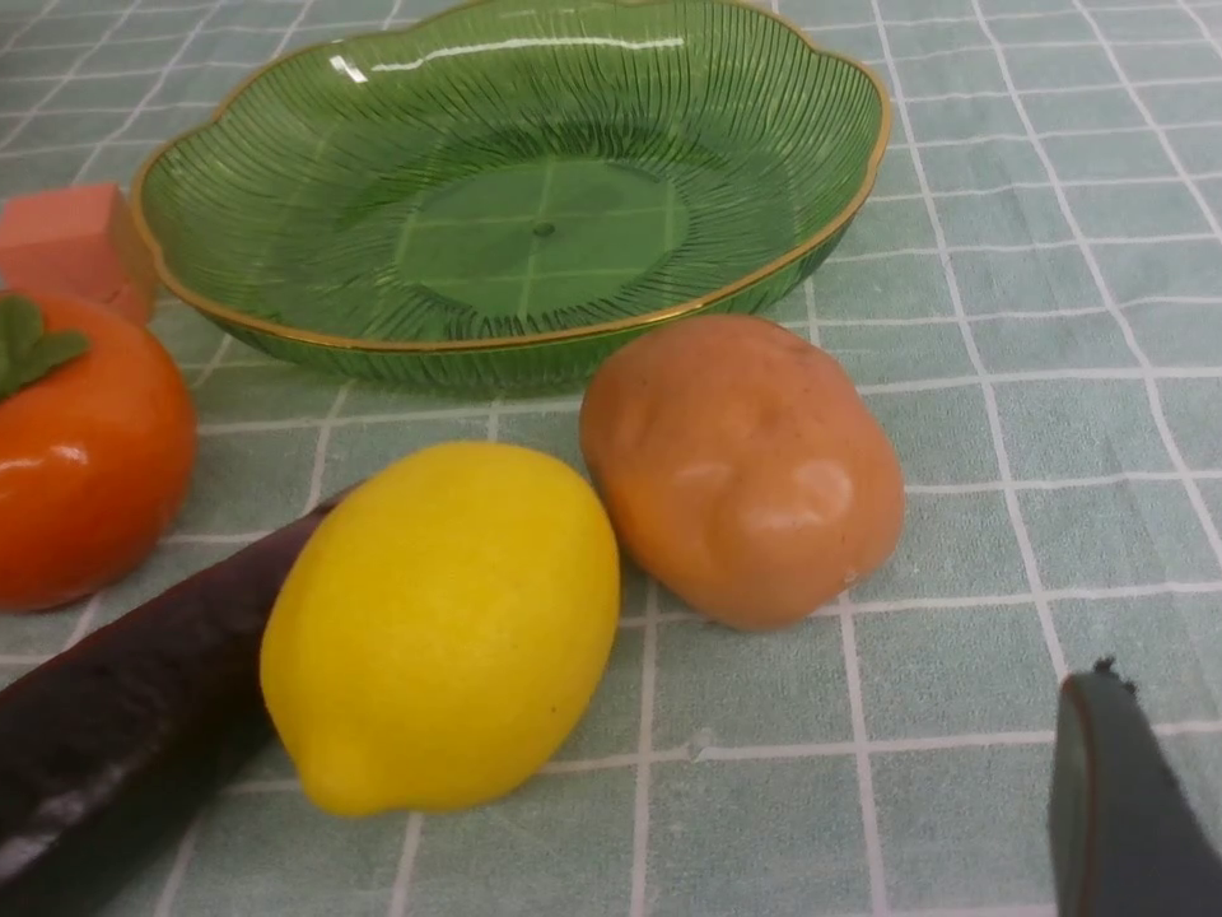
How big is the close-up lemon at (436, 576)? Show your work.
Actual span ≈ 7.4 cm
Opposite edges: (428, 447), (451, 808)
Span in pixels = √((451 - 428)² + (808 - 447)²) = 362 px
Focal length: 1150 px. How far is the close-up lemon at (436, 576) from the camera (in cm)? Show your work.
Distance from the camera = focal length · actual span / span in pixels = 1150 · 7.4 / 362 = 23.5 cm
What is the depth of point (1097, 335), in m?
0.356
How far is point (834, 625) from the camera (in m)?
0.279
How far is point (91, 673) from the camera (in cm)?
23.0
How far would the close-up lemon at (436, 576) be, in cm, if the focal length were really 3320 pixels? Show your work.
Distance from the camera = focal length · actual span / span in pixels = 3320 · 7.4 / 362 = 67.9 cm
